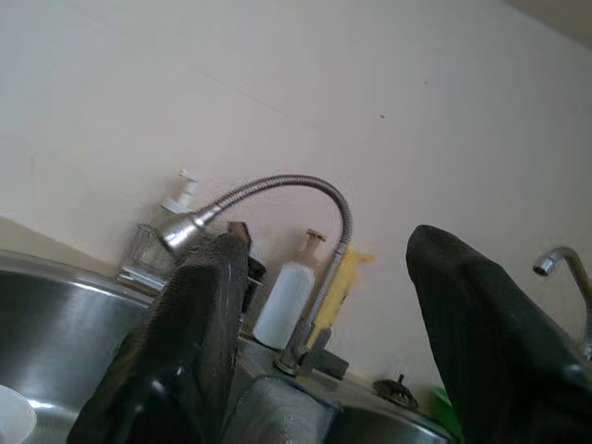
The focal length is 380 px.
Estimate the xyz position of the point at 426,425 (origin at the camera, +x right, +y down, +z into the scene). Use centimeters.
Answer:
(20.0, 31.8, 56.4)

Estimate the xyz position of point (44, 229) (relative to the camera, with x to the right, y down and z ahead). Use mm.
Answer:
(-400, 22, 597)

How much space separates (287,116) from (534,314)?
61.6cm

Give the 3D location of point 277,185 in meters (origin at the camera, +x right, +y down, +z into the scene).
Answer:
(-0.021, -0.037, 0.445)

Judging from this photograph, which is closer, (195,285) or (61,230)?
(195,285)

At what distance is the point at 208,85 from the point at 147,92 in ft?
0.33

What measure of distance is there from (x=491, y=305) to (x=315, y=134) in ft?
2.00

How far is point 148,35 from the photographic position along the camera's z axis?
621mm

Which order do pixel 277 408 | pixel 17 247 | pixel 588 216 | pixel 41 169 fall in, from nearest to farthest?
pixel 277 408 → pixel 17 247 → pixel 41 169 → pixel 588 216

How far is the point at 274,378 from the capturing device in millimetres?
466

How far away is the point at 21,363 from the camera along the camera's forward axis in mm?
435

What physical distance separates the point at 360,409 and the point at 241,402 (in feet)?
0.60

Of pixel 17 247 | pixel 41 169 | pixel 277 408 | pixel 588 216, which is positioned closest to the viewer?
pixel 277 408

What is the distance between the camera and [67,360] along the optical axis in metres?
0.46

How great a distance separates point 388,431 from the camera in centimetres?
53.5

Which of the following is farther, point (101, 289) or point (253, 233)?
point (253, 233)

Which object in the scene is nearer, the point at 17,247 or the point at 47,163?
the point at 17,247

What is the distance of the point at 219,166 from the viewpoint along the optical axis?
2.046 feet

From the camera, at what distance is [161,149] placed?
2.015 ft

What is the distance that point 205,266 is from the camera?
74 millimetres

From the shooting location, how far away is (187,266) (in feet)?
0.25

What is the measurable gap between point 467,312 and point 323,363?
570mm
